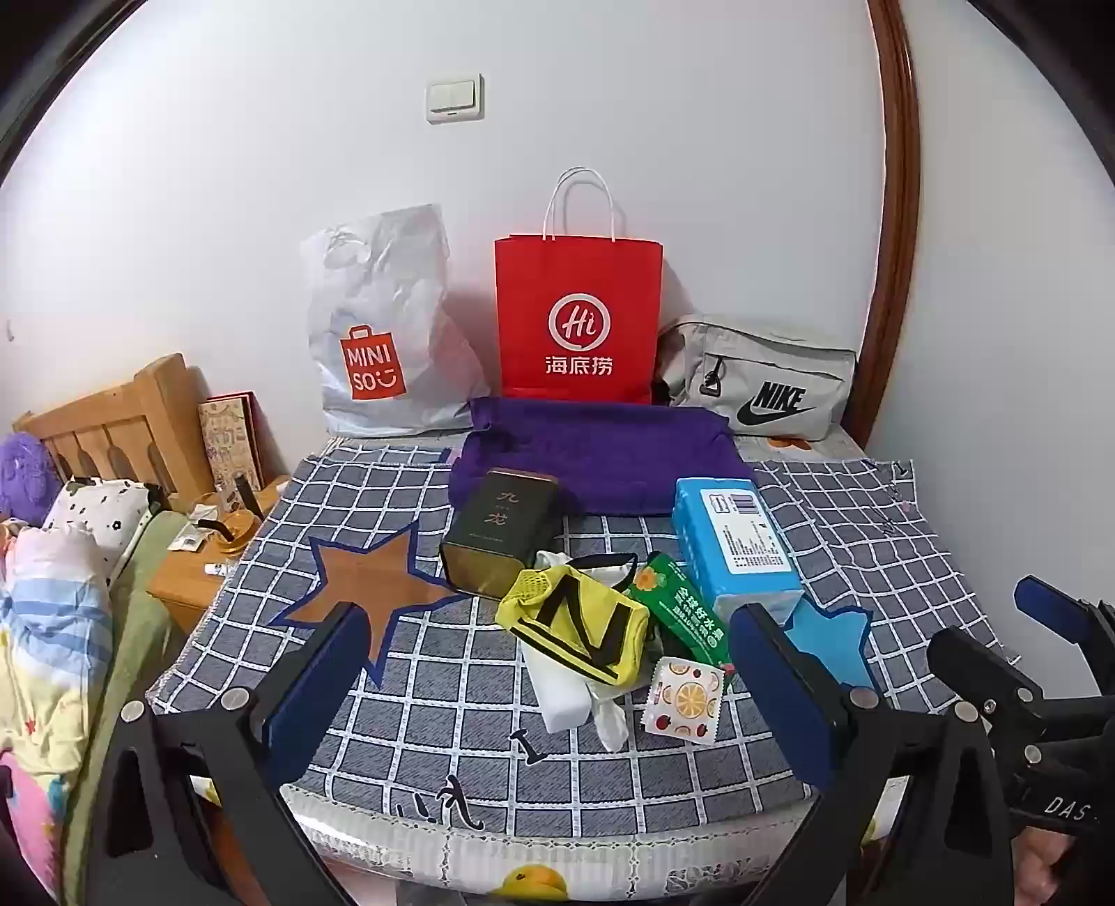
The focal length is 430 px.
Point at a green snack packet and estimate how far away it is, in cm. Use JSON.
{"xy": [687, 614], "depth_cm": 32.0}
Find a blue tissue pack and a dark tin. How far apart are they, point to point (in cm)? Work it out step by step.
Blue tissue pack: pixel (739, 541), depth ≈ 36.1 cm
Dark tin: pixel (502, 534), depth ≈ 36.1 cm
Difference across the image ≈ 21.3 cm
Depth difference = 36.1 - 36.1 = 0.0 cm
Distance = √(difference across the image² + depth difference²) = √(21.3² + 0.0²) = 21.3 cm
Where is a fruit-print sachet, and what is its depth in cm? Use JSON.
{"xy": [683, 697], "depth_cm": 28.5}
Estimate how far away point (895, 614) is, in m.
0.34
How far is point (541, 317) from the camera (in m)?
0.56
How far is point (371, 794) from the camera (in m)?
0.22
